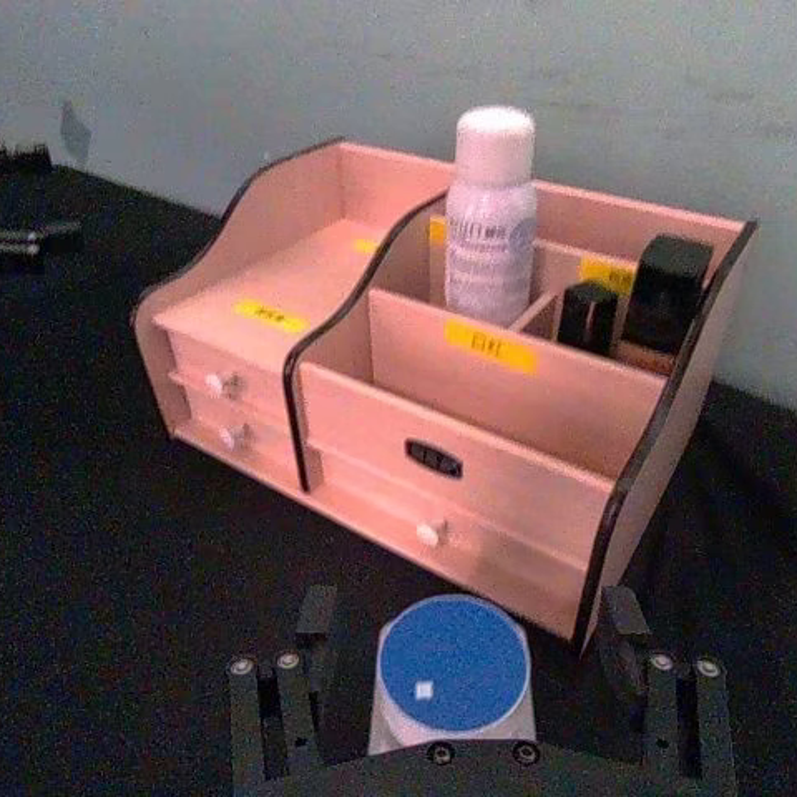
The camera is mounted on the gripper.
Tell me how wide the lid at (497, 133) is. About 3.3 cm.
